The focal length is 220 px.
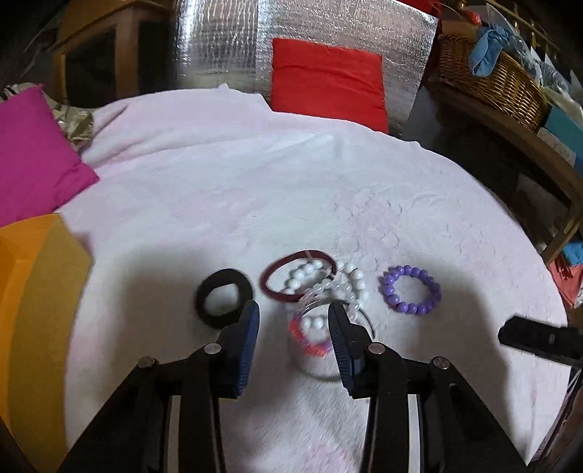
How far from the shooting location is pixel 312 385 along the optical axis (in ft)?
0.401

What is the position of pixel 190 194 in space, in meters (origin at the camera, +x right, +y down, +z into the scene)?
(-0.114, -0.063, 0.231)

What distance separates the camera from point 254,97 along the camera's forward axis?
0.425 metres

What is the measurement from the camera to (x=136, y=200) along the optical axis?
21.8cm

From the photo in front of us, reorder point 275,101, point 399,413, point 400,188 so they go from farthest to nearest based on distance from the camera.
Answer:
1. point 275,101
2. point 400,188
3. point 399,413

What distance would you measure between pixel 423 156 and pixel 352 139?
20.3 centimetres

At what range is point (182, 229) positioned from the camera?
19.4 centimetres

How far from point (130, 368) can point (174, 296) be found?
6.5 centimetres

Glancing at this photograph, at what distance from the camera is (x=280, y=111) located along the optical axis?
55.3cm

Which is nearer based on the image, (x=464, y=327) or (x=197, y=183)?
(x=464, y=327)

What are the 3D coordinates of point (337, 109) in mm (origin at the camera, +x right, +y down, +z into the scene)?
(141, -422, 566)

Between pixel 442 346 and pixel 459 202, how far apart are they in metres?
0.311

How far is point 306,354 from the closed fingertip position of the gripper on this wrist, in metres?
0.037

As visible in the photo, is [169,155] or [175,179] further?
[169,155]

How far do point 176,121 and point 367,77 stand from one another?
641mm

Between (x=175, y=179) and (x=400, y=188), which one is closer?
(x=175, y=179)

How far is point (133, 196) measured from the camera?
223 mm

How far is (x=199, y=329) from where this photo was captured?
0.136m

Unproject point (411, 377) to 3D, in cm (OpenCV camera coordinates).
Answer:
(4.4, 4.7, 6.4)

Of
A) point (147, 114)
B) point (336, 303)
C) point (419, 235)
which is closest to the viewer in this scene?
point (336, 303)

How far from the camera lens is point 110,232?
0.179 m

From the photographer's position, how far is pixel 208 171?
272 millimetres

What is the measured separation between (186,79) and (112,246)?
0.833 metres

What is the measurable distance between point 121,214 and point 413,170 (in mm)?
476

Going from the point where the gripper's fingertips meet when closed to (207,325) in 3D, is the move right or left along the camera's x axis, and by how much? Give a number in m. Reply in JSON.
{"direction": "left", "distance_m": 0.057}

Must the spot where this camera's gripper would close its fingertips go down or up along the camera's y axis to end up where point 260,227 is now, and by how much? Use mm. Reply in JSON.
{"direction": "up", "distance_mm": 55}

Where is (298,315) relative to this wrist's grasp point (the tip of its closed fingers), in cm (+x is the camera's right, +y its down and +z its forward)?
(0.6, 1.1, 2.3)
